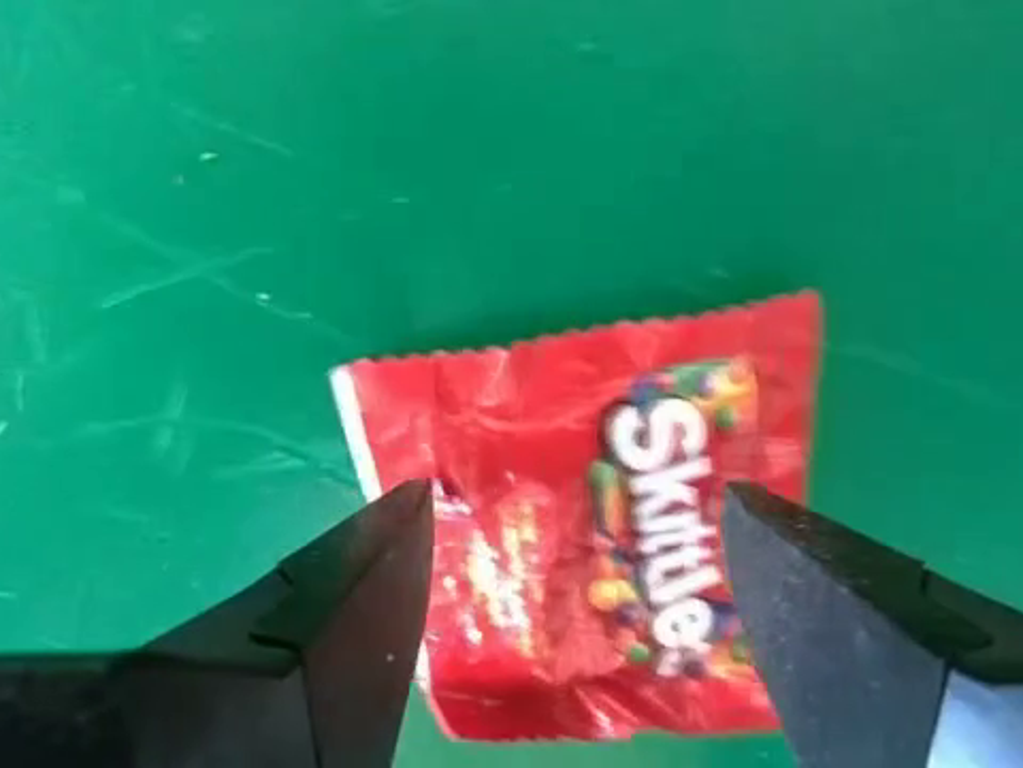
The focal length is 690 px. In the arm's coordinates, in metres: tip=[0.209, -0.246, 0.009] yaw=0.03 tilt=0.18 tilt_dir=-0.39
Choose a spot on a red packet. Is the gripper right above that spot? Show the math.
Red packet: at (608, 523)
Where the gripper would land: (578, 503)
Offset right in the picture ≈ 0.005 m
Offset up in the picture ≈ -0.003 m
Picture right, in the arm's axes = (cos(yaw), sin(yaw)) = (cos(0.03), sin(0.03)) = (1.000, 0.030)
Picture up, in the arm's axes = (-sin(yaw), cos(yaw)) = (-0.030, 1.000)
Move = offset right × picture right + offset up × picture up = 0.005 × (1.000, 0.030) + (-0.003) × (-0.030, 1.000) = (0.005, -0.003) m
Target = tip + move = (0.209, -0.246) + (0.005, -0.003) = (0.214, -0.249) m
Distance to move = √(0.005² + (-0.003)²) = 0.006 m
Lined up (within 0.02 m)? 0.006 < 0.02, so yes
